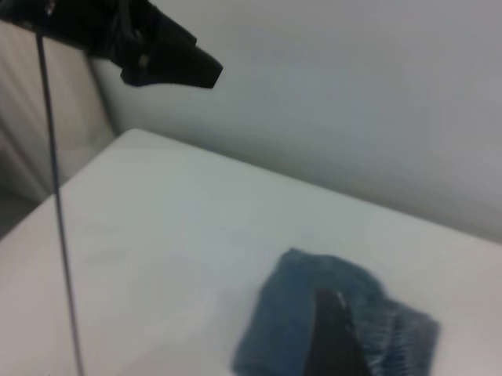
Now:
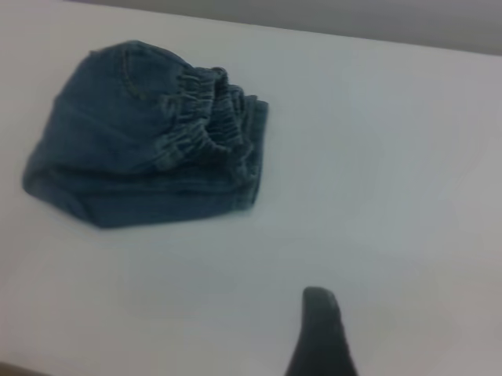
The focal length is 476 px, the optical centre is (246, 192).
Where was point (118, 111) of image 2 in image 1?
[304, 329]
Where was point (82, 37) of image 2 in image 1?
[282, 220]
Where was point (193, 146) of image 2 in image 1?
out of view
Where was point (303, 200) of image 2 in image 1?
out of view
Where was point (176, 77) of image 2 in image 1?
[357, 310]
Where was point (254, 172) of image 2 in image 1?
out of view
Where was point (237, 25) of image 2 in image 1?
[418, 227]
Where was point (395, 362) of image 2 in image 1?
out of view
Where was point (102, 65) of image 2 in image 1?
[297, 282]
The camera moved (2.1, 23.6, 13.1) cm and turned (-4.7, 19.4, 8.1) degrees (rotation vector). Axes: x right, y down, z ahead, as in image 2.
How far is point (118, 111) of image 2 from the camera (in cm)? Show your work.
Match in image 1: (304, 329)
Lens distortion: small
With the camera's turn undone = (304, 329) rotated by (4.7, -19.4, -8.1) degrees = (158, 291)
Disparity in y = 291 - 111 = 180 px
Pixels from centre = 291 - 192 = 99 px
Depth = (focal length * move down - pixels from centre * move ahead) / disparity = (476 * 23.6 - 99 * 13.1) / 180 = (11233.6 - 1296.9) / 180 = 9936.7 / 180 = 55.2 cm
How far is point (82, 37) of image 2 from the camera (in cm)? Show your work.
Match in image 1: (282, 220)
Lens distortion: small
With the camera's turn undone = (282, 220) rotated by (4.7, -19.4, -8.1) degrees = (119, 187)
Disparity in y = 187 - 37 = 150 px
Pixels from centre = 187 - 192 = -5 px
Depth = (focal length * move down - pixels from centre * move ahead) / disparity = (476 * 23.6 - (-5) * 13.1) / 150 = (11233.6 - (-65.5)) / 150 = 11299.1 / 150 = 75.3 cm
